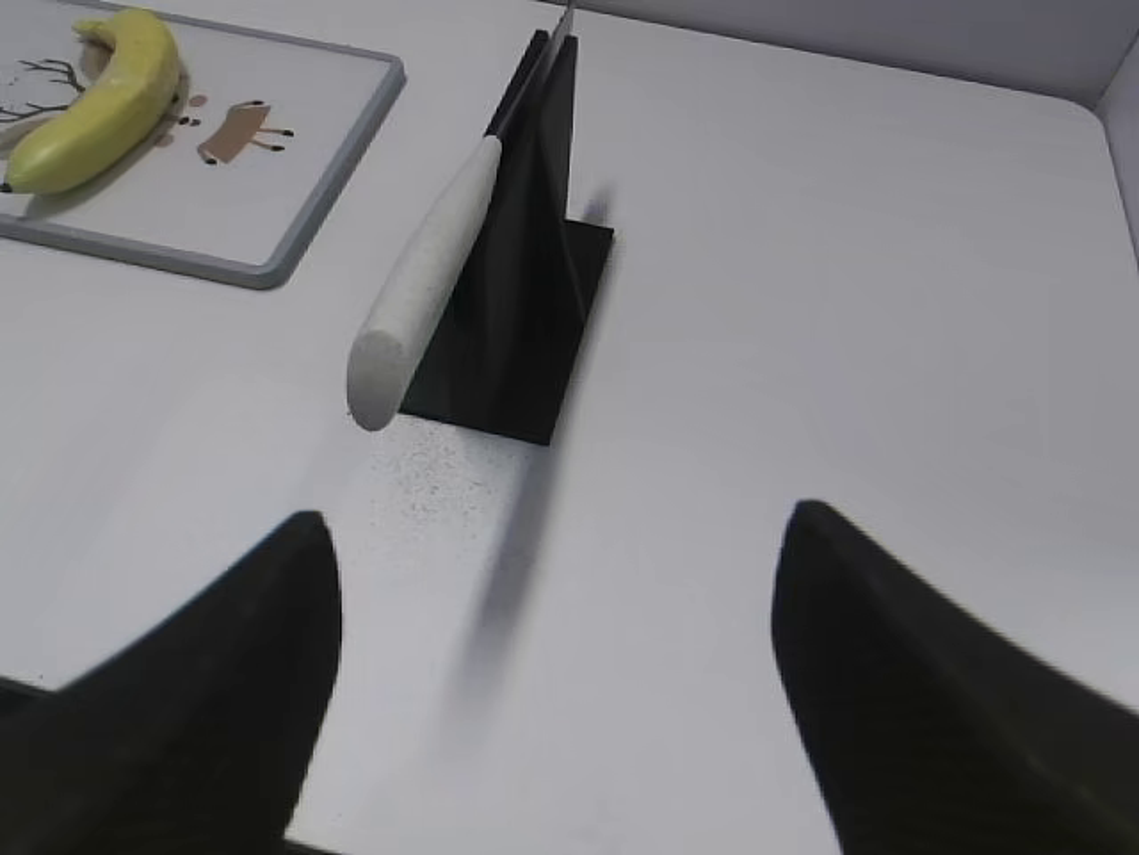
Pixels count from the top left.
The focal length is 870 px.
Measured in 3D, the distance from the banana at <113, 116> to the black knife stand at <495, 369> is 0.277m.
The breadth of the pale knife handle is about 0.020m.
